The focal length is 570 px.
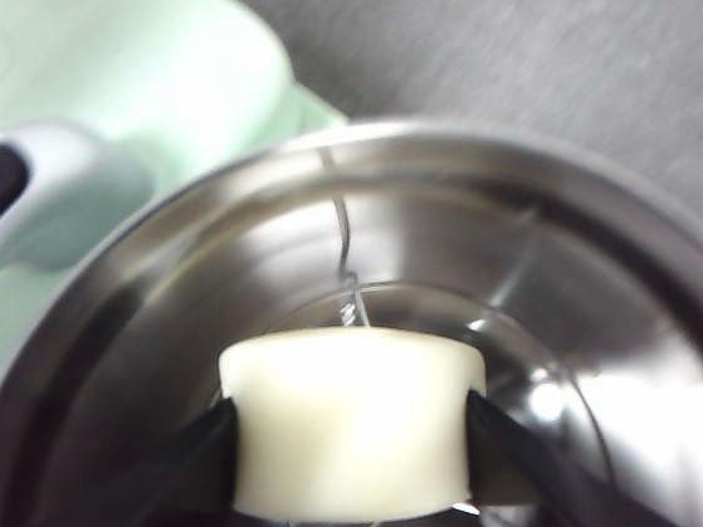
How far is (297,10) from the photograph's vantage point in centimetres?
27.6

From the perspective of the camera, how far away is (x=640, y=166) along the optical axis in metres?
0.26

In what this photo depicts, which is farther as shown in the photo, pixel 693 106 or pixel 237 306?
pixel 693 106

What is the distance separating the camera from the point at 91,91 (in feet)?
0.54

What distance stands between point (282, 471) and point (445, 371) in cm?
4.5

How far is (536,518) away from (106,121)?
0.15 m

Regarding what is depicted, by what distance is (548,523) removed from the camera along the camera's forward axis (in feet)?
0.26

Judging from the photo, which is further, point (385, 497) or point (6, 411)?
point (385, 497)

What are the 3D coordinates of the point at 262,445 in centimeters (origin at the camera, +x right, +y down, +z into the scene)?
(-2.0, 4.1, 12.7)

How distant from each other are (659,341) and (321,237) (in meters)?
0.09

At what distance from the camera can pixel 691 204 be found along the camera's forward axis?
0.838 feet

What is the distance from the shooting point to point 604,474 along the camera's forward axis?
6.28 inches

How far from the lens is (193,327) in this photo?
0.12 m

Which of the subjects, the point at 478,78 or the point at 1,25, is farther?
the point at 478,78

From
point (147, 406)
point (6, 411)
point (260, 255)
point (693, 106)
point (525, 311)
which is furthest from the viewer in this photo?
point (693, 106)

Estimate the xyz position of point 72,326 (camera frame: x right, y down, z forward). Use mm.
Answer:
(-48, 11, 98)

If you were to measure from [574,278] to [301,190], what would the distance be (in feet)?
0.23

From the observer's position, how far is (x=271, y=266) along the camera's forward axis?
6.19 inches

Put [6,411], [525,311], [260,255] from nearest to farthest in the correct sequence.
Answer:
[6,411] < [260,255] < [525,311]

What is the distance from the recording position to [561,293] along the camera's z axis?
16.5 centimetres

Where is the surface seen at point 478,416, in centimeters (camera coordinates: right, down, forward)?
(2.4, 2.9, 10.7)

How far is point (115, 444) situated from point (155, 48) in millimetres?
113

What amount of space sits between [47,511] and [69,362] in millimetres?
30
